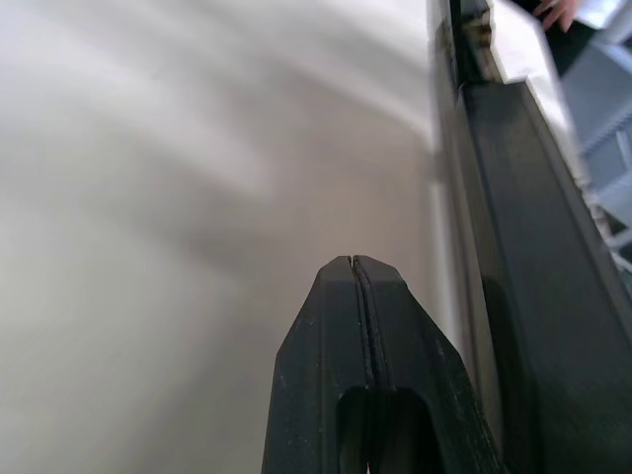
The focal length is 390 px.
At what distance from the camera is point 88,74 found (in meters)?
0.134

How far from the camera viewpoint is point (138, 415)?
0.084 m

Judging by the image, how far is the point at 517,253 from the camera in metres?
0.083

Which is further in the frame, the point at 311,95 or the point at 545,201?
the point at 311,95

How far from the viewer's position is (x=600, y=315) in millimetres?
73

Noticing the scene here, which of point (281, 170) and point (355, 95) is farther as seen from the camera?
point (355, 95)

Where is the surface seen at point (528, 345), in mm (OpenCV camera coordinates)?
(38, 19, 69)

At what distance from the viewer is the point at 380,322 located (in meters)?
0.066

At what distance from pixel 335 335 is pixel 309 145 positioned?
11.6 cm

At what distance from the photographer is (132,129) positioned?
0.129m

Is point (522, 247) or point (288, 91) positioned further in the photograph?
point (288, 91)

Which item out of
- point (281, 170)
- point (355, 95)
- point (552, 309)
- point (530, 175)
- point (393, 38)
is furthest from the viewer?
point (393, 38)

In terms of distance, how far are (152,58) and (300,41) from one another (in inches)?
3.68

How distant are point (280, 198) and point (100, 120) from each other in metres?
0.064

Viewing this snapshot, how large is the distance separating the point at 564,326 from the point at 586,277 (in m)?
0.013

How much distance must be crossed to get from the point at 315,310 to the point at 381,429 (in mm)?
22

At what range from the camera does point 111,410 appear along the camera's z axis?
0.083 metres

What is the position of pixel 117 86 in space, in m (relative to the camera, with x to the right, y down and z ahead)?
(-0.070, -0.054, 0.136)

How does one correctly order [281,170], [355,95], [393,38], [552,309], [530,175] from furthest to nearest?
[393,38], [355,95], [281,170], [530,175], [552,309]

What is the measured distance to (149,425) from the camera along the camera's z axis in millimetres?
84

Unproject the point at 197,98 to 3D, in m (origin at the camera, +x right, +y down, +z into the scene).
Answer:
(-0.046, -0.055, 0.151)

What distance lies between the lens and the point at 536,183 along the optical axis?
97 millimetres

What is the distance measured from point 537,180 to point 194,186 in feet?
0.326
